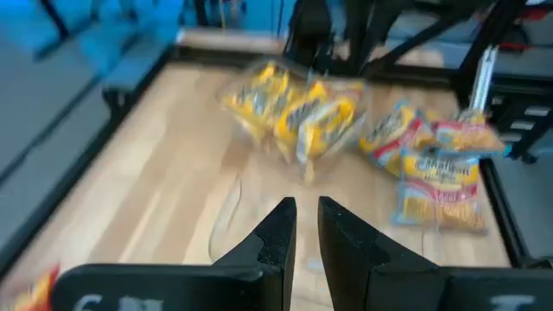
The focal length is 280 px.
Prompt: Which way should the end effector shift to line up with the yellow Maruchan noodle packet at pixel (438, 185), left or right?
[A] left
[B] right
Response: B

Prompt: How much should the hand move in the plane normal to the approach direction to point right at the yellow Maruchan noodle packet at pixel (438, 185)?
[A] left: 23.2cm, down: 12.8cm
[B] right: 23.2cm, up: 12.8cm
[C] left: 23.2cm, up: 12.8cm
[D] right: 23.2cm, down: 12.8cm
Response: D

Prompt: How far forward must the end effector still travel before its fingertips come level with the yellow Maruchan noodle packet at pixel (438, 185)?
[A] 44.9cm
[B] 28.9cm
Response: B

